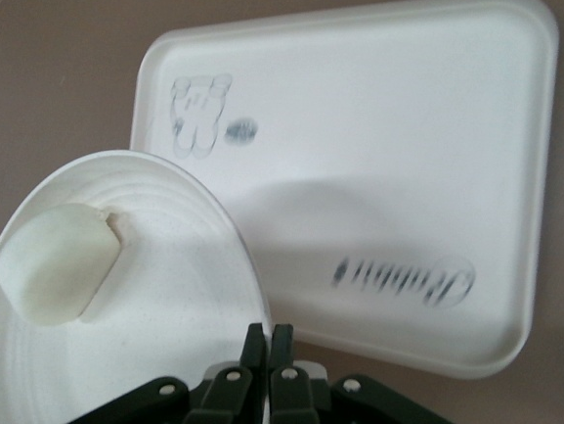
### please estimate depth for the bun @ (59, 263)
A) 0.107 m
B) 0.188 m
B)

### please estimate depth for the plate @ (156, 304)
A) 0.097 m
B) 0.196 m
B)

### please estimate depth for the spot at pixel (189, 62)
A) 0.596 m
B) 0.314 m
B)

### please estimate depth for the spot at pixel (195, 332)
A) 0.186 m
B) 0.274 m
A)

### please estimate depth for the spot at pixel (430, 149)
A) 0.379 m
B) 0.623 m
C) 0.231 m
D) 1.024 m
C)

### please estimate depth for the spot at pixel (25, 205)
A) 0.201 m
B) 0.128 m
A)

